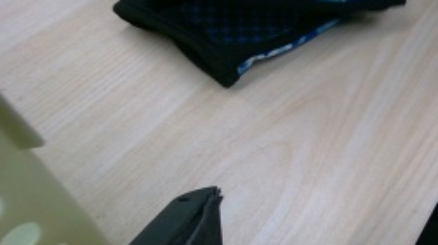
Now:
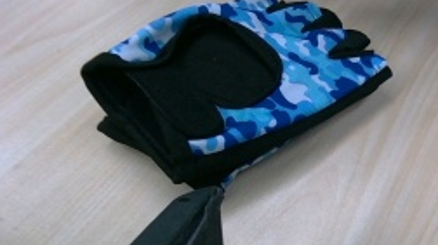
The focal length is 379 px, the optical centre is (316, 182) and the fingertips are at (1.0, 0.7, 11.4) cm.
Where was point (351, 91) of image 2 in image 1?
out of view
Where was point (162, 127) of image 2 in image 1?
[186, 14]
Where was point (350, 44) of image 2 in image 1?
out of view
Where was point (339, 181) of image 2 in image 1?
[346, 91]
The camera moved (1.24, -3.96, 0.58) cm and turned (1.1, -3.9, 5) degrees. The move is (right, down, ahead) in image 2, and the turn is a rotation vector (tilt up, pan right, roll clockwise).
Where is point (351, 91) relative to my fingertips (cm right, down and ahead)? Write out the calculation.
Same point in image 1: out of view, so can't triangulate
Depth by eye ≈ 16.5 cm
Right of the camera = (x - centre x) * depth / focal length = (351 - 316) * 16.5 / 379 = 1.5 cm
Down from the camera = (y - centre y) * depth / focal length = (91 - 182) * 16.5 / 379 = -4.0 cm
Offset = (right, down, depth) - fingertips = (1.5, -4.0, 16.5) - (1.0, 0.7, 11.4) = (0.5, -4.7, 5.1) cm
Would closing now pinch that exact spot? no
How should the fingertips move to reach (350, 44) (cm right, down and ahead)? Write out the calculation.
Same point in image 1: out of view, so can't triangulate
Depth by eye ≈ 17.5 cm
Right of the camera = (x - centre x) * depth / focal length = (350 - 316) * 17.5 / 379 = 1.6 cm
Down from the camera = (y - centre y) * depth / focal length = (44 - 182) * 17.5 / 379 = -6.4 cm
Offset = (right, down, depth) - fingertips = (1.6, -6.4, 17.5) - (1.0, 0.7, 11.4) = (0.6, -7.1, 6.1) cm
Would closing now pinch that exact spot? no
